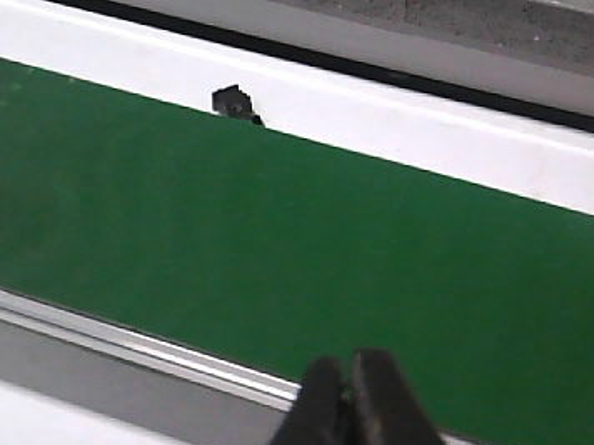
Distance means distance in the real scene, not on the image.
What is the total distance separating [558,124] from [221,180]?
11.31 inches

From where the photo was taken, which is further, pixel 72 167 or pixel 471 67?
pixel 471 67

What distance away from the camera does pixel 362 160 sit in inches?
16.63

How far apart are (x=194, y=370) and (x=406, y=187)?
5.59 inches

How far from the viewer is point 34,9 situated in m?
0.652

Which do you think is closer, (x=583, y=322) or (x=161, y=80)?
(x=583, y=322)

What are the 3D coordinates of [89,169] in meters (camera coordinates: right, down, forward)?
(-0.101, -0.026, 0.409)

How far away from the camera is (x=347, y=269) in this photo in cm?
36.8

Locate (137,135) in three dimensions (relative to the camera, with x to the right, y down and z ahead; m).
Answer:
(-0.082, -0.045, 0.430)

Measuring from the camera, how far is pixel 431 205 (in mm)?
400

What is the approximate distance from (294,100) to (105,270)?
257mm

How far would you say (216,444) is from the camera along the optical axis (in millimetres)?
372

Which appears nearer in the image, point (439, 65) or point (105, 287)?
point (105, 287)

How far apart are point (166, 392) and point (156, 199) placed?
3.65 inches

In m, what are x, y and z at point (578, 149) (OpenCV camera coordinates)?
(0.194, -0.050, 0.556)

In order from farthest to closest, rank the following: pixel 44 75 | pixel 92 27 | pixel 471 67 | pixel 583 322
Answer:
pixel 92 27, pixel 471 67, pixel 44 75, pixel 583 322

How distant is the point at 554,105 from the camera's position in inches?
22.58

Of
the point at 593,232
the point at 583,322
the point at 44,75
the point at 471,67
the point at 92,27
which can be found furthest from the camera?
the point at 92,27

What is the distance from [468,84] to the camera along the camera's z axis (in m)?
0.585

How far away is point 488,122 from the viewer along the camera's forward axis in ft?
1.882

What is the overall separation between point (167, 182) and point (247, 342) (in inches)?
4.14

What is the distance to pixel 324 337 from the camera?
0.340 metres

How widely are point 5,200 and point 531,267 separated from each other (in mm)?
245
